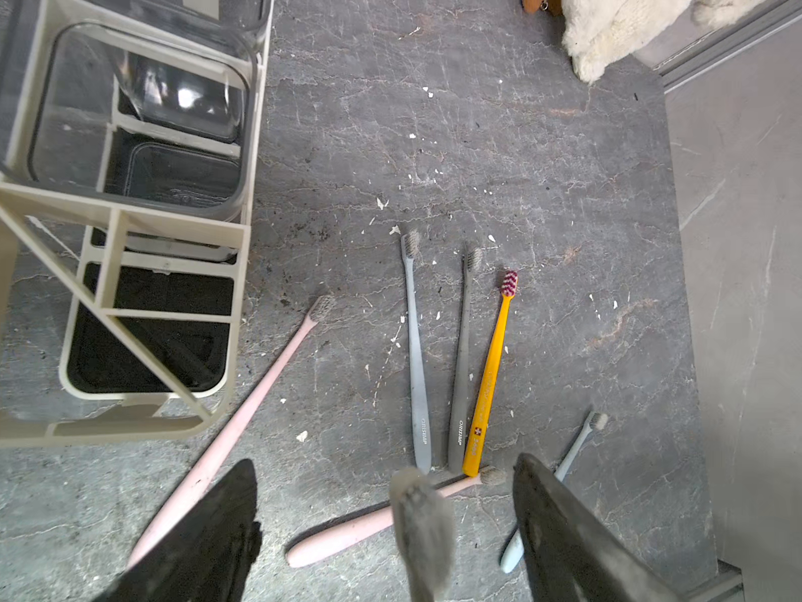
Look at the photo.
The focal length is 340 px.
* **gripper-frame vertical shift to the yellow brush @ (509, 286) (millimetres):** 58 down
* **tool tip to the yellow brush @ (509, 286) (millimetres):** 267
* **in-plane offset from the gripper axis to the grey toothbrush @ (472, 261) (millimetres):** 81 right and 33 down
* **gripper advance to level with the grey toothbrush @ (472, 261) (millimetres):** 231
